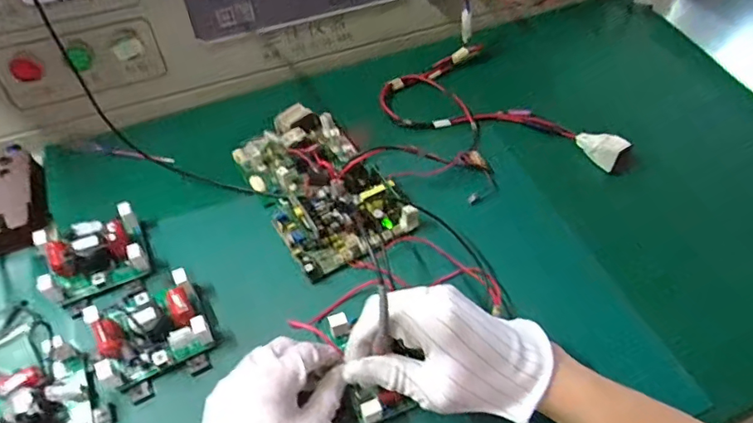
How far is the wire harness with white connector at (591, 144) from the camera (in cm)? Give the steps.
Edges: (380, 89), (632, 146)
Real span ≈ 29.5 cm
Span in the image = sqrt((632 - 380)^2 + (146 - 89)^2) = 258 px
Focal length ≈ 510 px
Depth = focal length * real span / span in the image = 510 * 29.5 / 258 = 58.3 cm
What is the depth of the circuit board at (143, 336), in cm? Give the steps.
Edges: (93, 369), (213, 308)
Real span ≈ 11.2 cm
Span in the image = sqrt((213 - 93)^2 + (369 - 308)^2) = 135 px
Depth = focal length * real span / span in the image = 510 * 11.2 / 135 = 42.3 cm
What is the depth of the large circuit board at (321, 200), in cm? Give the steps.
Edges: (279, 112), (366, 255)
Real span ≈ 17.1 cm
Span in the image = sqrt((366 - 279)^2 + (255 - 112)^2) = 167 px
Depth = focal length * real span / span in the image = 510 * 17.1 / 167 = 52.2 cm
